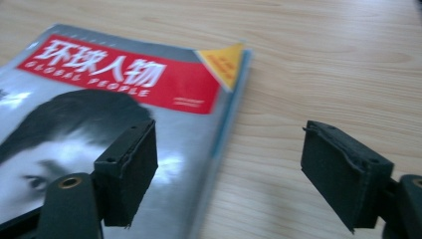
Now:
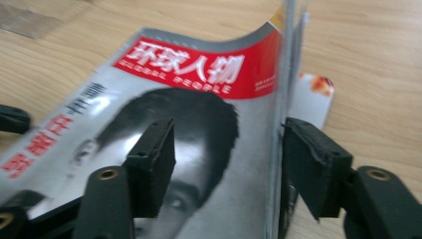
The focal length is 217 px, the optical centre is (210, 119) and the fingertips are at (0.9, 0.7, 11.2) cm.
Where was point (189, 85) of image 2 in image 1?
[104, 85]
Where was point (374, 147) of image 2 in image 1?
[279, 128]
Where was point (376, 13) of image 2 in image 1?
[292, 4]
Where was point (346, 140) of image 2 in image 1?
[256, 124]
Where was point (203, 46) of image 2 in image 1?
[122, 45]
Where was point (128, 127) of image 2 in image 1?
[34, 137]
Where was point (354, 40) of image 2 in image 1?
[269, 28]
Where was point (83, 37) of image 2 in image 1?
out of view
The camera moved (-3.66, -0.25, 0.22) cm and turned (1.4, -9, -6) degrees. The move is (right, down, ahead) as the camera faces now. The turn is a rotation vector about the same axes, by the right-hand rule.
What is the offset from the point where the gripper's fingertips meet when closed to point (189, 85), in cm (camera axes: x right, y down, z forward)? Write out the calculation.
In image 1: (104, 85)
Lens distortion: small
Corrected for the turn = (104, 85) rotated by (-1.4, 9, 6) degrees = (147, 84)
Disparity in x = 147 - 189 = -42 px
Pixels from centre = 147 - 210 = -63 px
Depth = (focal length * move right - pixels from centre * move ahead) / disparity = (217 * (-3.66) - (-63) * 0.22) / (-42) = (-794.22 - (-13.86)) / (-42) = -780.36 / (-42) = 18.6 cm
Right of the camera = (x - centre x) * depth / focal length = (189 - 210) * 18.6 / 217 = -1.8 cm
Down from the camera = (y - centre y) * depth / focal length = (85 - 119) * 18.6 / 217 = -2.9 cm
Offset = (right, down, depth) - fingertips = (-1.8, -2.9, 18.6) - (0.9, 0.7, 11.2) = (-2.7, -3.6, 7.4) cm
Would the fingertips close on that exact spot? no
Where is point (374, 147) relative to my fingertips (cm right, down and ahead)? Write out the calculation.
In image 1: (279, 128)
Lens distortion: small
Corrected for the turn = (279, 128) rotated by (-1.4, 9, 6) degrees = (317, 144)
Disparity in x = 317 - 374 = -57 px
Pixels from centre = 317 - 210 = 107 px
Depth = (focal length * move right - pixels from centre * move ahead) / disparity = (217 * (-3.66) - 107 * 0.22) / (-57) = (-794.22 - 23.54) / (-57) = -817.76 / (-57) = 14.3 cm
Right of the camera = (x - centre x) * depth / focal length = (374 - 210) * 14.3 / 217 = 10.8 cm
Down from the camera = (y - centre y) * depth / focal length = (147 - 119) * 14.3 / 217 = 1.8 cm
Offset = (right, down, depth) - fingertips = (10.8, 1.8, 14.3) - (0.9, 0.7, 11.2) = (9.9, 1.1, 3.1) cm
Would the fingertips close on that exact spot? no
